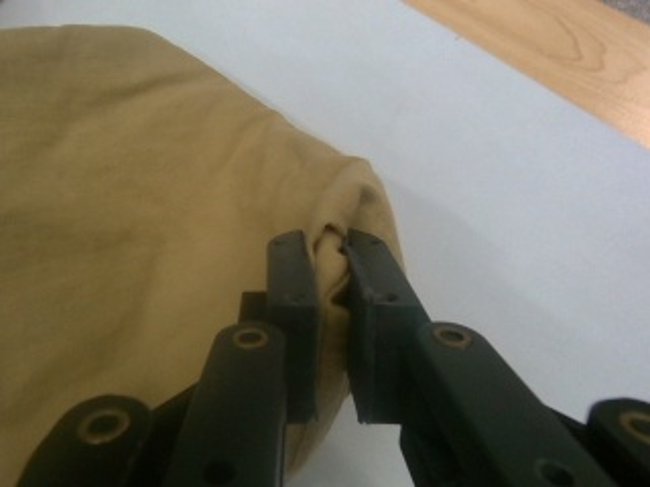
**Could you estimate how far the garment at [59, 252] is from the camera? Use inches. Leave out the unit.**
6

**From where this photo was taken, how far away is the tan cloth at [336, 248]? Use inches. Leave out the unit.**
4

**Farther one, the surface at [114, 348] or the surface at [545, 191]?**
surface at [545, 191]

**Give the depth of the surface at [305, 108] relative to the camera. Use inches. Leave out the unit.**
8

